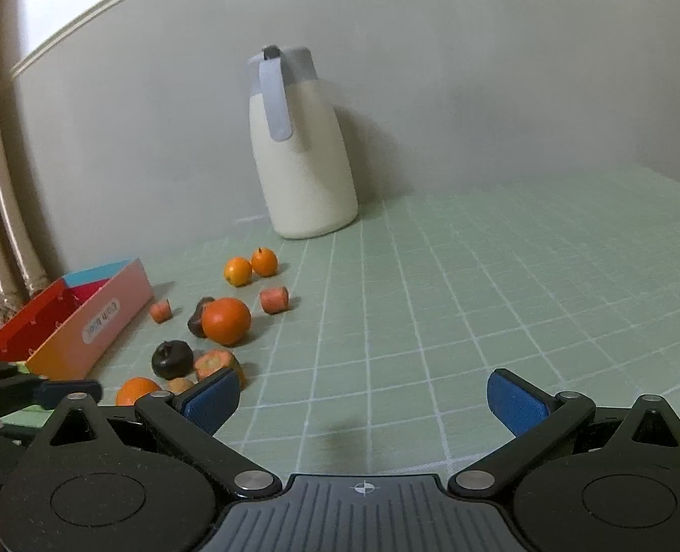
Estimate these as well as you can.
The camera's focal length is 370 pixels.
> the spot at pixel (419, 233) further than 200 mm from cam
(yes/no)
yes
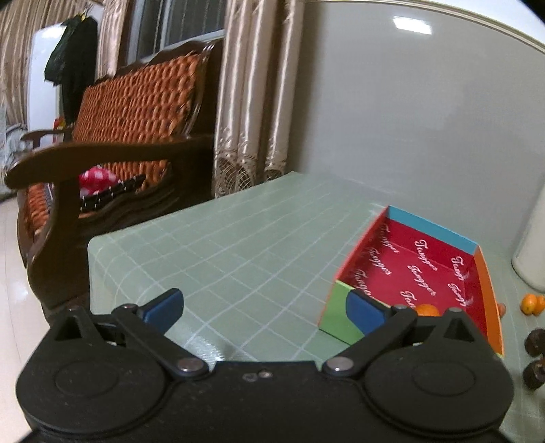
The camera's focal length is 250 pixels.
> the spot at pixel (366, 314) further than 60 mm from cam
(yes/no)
yes
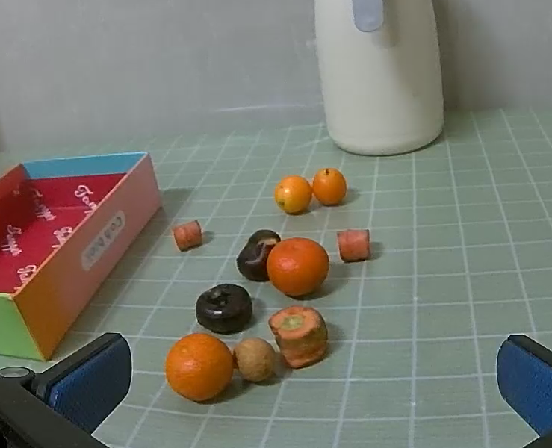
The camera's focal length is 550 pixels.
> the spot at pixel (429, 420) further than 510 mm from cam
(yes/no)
no
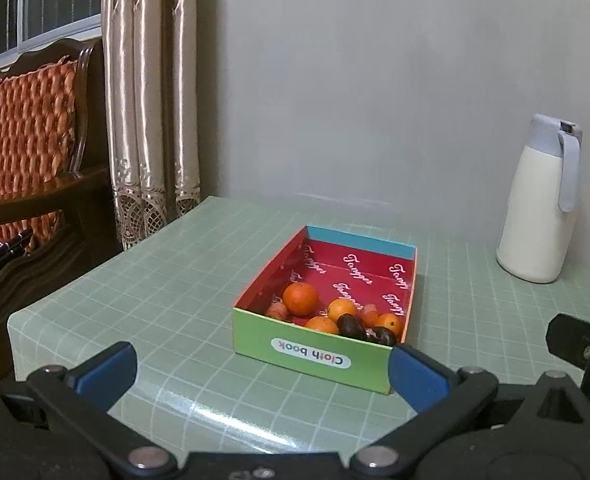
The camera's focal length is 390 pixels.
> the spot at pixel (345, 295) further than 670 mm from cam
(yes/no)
no
